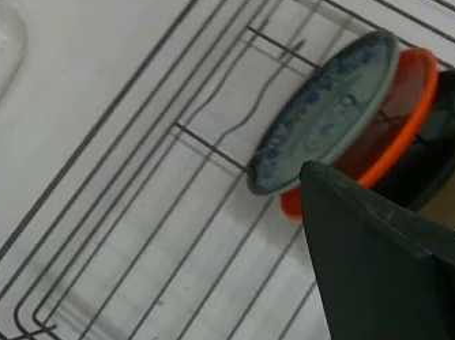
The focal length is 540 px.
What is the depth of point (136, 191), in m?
0.457
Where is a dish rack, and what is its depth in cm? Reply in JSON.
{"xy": [151, 298], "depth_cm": 42.9}
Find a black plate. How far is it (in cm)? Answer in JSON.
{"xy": [427, 163], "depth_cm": 31.3}
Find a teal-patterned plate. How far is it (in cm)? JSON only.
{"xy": [337, 102], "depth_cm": 39.1}
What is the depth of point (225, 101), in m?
0.477
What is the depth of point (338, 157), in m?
0.334
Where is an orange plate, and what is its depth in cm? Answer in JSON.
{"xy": [382, 143], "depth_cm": 32.2}
